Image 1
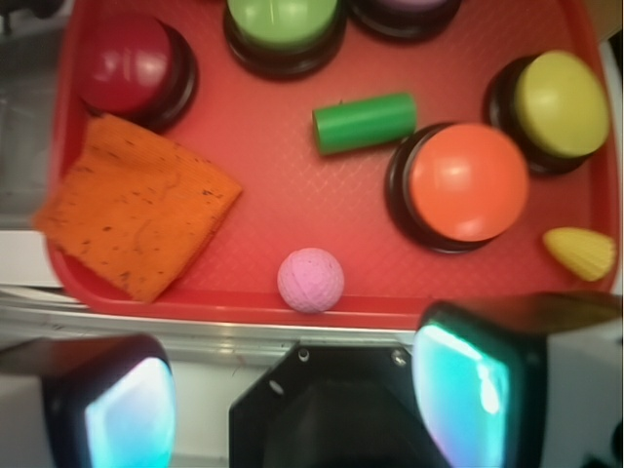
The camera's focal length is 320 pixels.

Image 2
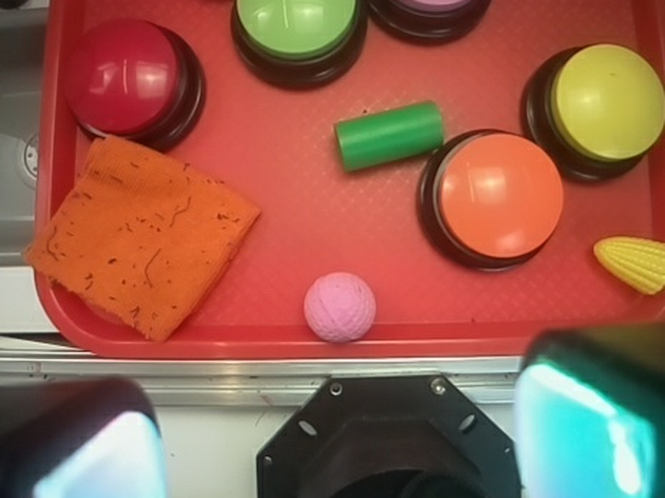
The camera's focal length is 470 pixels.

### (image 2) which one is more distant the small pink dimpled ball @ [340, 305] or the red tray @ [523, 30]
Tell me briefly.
The red tray, I'd say.

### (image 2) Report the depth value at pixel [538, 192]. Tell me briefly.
Its depth is about 25.4 cm.

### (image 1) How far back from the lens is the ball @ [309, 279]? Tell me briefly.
It's about 18.0 cm away.

